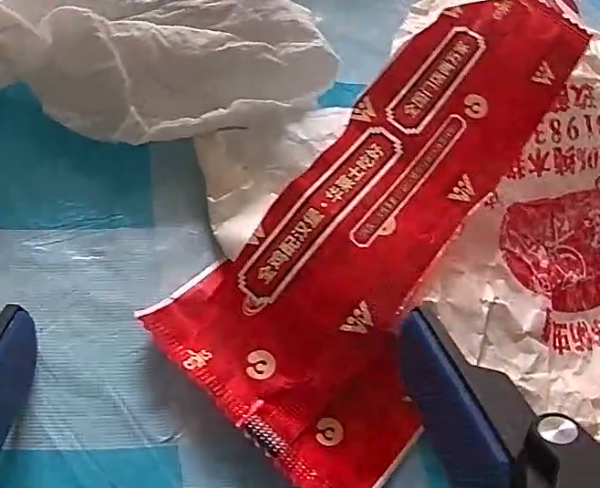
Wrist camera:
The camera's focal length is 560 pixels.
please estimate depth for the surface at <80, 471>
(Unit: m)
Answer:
0.106 meters
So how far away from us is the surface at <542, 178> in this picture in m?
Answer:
0.143 meters
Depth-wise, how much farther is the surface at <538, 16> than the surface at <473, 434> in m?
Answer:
0.054 meters
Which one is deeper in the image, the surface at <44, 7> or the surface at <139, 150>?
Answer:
the surface at <139, 150>
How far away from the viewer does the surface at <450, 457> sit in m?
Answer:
0.094 meters
